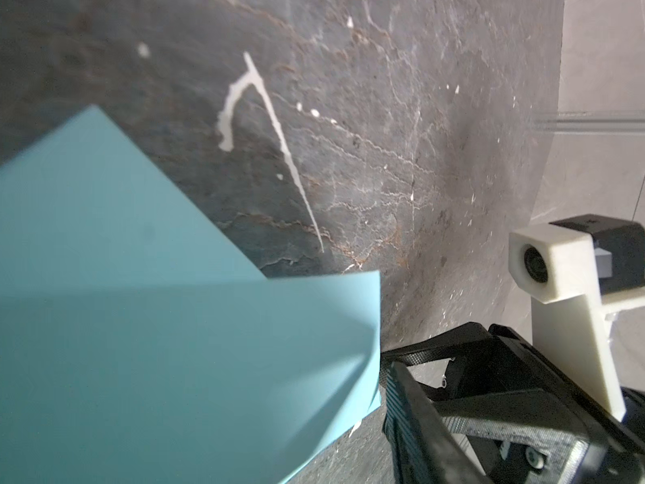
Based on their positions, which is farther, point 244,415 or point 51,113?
point 244,415

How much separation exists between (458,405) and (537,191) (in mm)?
679

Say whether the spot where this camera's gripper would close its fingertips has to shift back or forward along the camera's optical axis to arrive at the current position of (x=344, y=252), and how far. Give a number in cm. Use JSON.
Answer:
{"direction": "forward", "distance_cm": 2.9}

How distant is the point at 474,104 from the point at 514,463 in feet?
0.692

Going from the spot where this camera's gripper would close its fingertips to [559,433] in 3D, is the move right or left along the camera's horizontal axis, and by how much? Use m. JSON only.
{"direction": "right", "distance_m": 0.094}

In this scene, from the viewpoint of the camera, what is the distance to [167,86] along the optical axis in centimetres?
6.3

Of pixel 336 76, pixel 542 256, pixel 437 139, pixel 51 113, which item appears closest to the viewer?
pixel 51 113

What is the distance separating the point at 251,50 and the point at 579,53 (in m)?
0.683

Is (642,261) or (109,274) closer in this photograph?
(109,274)

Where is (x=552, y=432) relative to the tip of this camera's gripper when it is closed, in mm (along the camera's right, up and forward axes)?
(92, -28, 15)

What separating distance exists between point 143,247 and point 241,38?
0.056m

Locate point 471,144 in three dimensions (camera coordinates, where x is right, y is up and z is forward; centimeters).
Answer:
(12.4, 7.5, 21.4)

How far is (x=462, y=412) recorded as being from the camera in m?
0.125

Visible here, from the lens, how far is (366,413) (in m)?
0.182

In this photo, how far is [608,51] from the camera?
438 millimetres

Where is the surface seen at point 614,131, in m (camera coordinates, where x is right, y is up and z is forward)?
(0.685, 0.241, 0.584)

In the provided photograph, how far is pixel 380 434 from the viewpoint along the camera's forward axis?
215 mm

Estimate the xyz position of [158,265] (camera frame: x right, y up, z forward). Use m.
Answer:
(-0.041, -0.005, 0.071)

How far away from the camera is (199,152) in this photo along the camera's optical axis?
71 millimetres

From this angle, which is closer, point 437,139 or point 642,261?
point 642,261

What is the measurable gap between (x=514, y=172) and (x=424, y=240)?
284mm

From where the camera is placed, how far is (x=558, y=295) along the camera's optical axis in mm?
121

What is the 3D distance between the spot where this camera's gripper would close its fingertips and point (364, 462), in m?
0.152

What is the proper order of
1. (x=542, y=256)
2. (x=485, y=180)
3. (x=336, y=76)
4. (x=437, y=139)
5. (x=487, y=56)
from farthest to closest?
(x=485, y=180), (x=487, y=56), (x=437, y=139), (x=542, y=256), (x=336, y=76)

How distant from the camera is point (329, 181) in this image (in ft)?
0.353

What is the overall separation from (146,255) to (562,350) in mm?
194

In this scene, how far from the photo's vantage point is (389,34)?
11.1 centimetres
